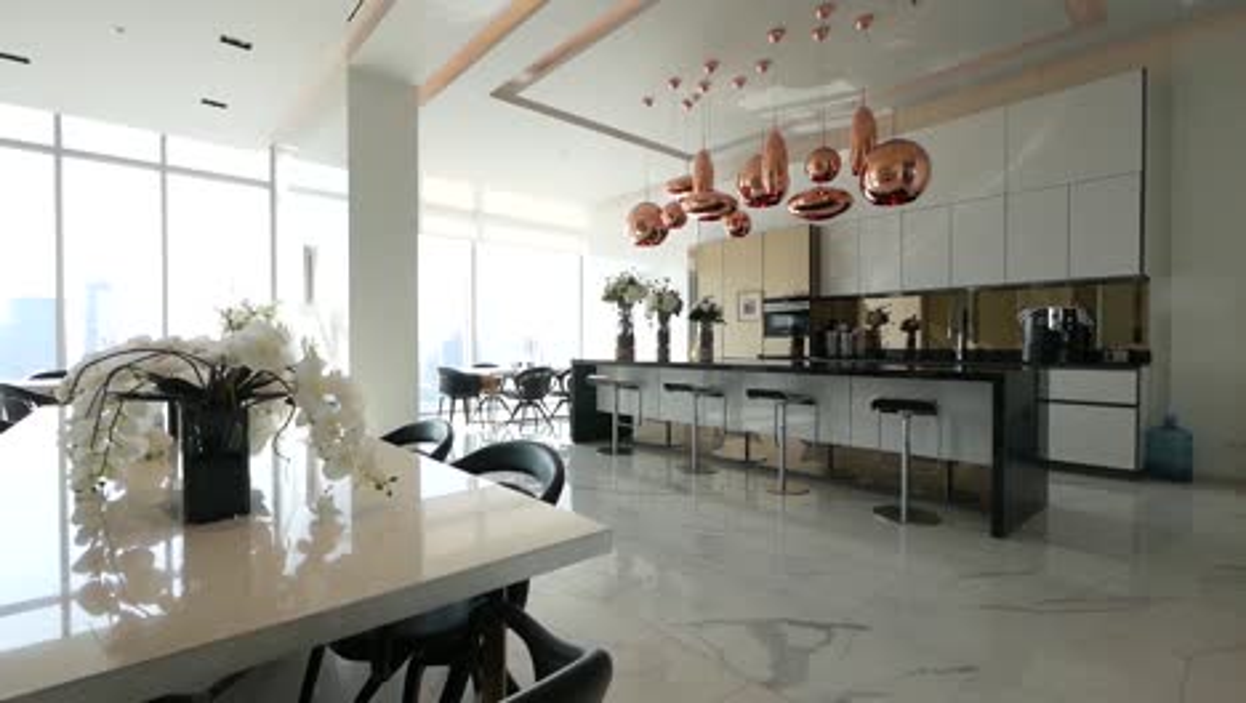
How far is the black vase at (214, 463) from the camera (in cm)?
100.2
